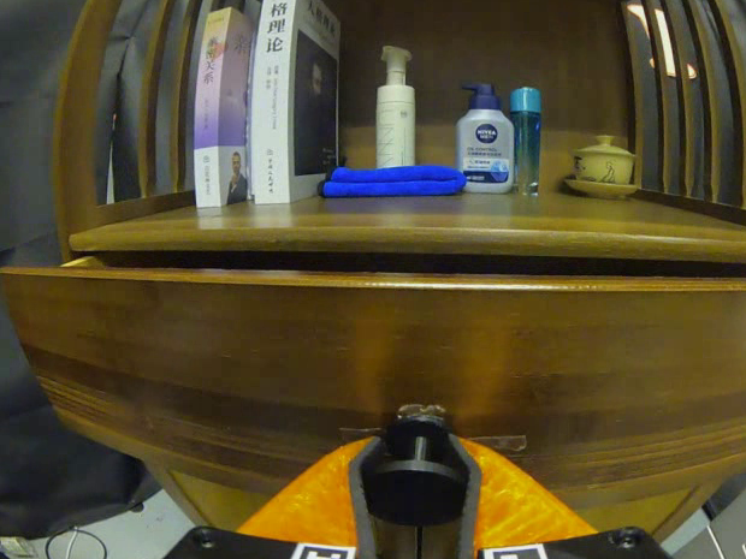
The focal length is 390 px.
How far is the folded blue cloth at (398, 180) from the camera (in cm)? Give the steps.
True size ≈ 13.4 cm
Edge pixels: (323, 183), (465, 179)
Size in the image = sqrt((465 - 323)^2 + (183 - 179)^2) = 142 px
Depth = focal length * true size / size in the image = 390 * 13.4 / 142 = 36.8 cm
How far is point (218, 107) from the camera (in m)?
0.285
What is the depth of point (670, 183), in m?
0.363
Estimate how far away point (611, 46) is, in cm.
40.8
